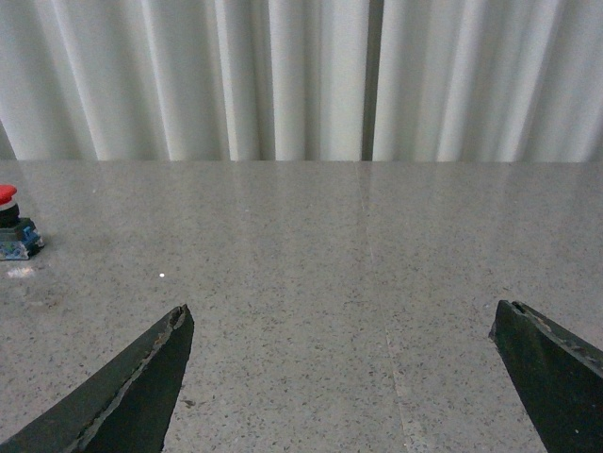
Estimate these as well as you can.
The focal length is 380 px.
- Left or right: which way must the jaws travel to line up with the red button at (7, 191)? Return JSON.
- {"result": "left"}
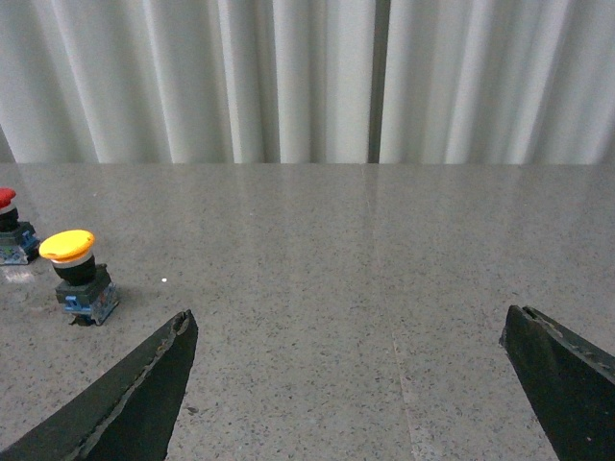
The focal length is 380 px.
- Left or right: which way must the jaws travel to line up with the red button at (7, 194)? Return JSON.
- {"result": "left"}
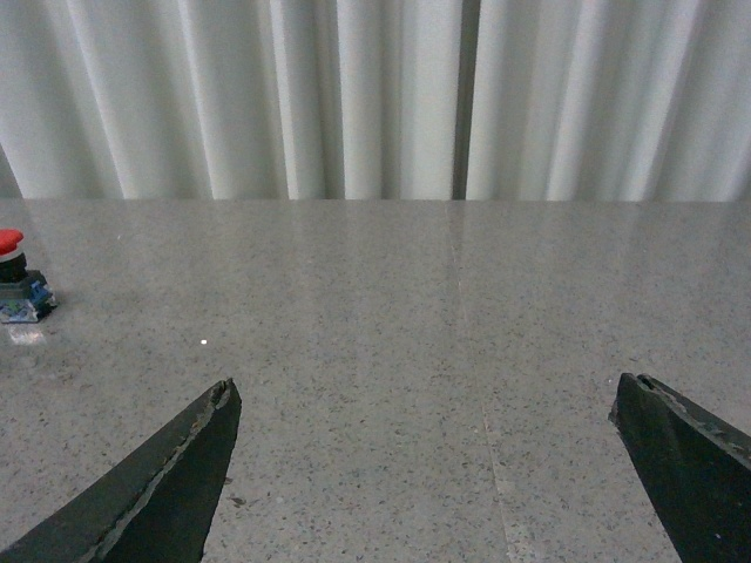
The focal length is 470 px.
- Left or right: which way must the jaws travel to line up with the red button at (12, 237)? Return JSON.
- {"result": "left"}
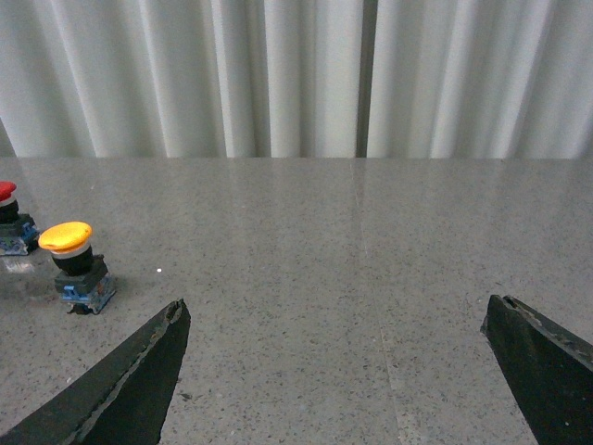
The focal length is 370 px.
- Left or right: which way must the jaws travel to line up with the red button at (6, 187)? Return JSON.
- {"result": "left"}
